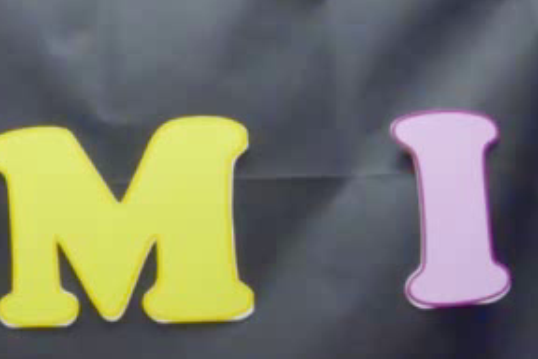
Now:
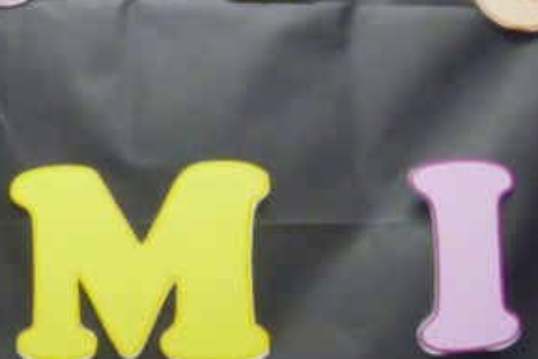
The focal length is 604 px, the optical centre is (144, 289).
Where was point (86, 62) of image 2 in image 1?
[58, 24]
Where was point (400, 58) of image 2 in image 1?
[378, 12]
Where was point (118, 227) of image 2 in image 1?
[95, 187]
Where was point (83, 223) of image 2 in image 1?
[59, 184]
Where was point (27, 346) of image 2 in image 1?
[7, 312]
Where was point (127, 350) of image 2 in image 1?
[110, 312]
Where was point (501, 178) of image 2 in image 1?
[486, 129]
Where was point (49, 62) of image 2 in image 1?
[20, 25]
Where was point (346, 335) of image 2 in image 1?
[332, 290]
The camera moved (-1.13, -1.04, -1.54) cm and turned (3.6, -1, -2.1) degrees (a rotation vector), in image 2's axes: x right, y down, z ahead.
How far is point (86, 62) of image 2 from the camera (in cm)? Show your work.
Same point in image 1: (58, 24)
Lens distortion: too large to triangulate
Estimated depth ~ 80.5 cm
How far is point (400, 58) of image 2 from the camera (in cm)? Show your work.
Same point in image 1: (378, 12)
Lens distortion: too large to triangulate
Estimated depth ~ 76.1 cm
